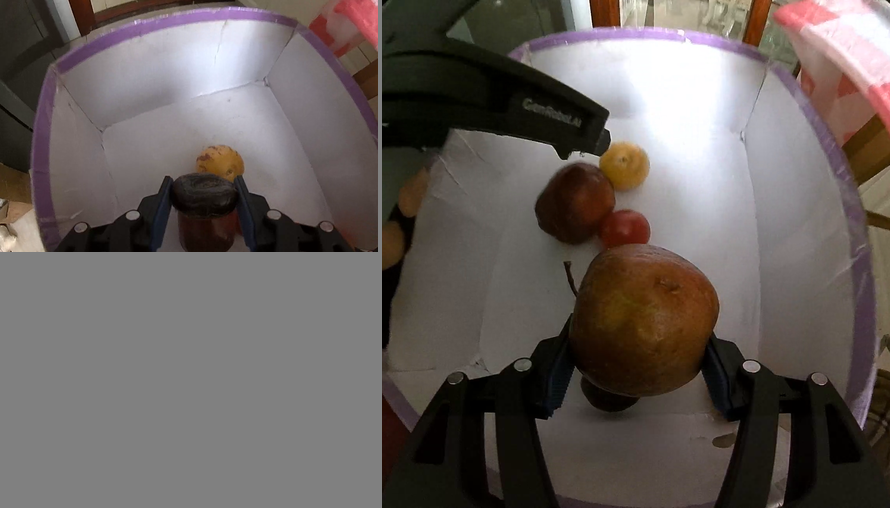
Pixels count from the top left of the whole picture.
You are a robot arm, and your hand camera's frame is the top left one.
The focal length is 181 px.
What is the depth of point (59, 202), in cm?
7.6
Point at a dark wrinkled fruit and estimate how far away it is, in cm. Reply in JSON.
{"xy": [203, 195], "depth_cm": 9.6}
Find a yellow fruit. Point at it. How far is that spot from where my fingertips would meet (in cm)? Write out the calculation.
Where the fingertips would meet: at (203, 183), depth ≈ 13.1 cm
Yellow fruit: at (219, 162), depth ≈ 16.0 cm
Ahead = object depth − fingertip depth = 16.0 − 13.1 = 2.9 cm
Right of the fingertips ≈ 1.4 cm
Down from the fingertips ≈ -1.1 cm
Total distance = √(ahead² + right² + down²) = √(2.9² + 1.4² + (-1.1)²) = 3.4 cm
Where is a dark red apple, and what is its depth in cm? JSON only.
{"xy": [205, 233], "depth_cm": 12.5}
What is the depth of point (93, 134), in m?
0.166
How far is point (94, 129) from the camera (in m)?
0.171
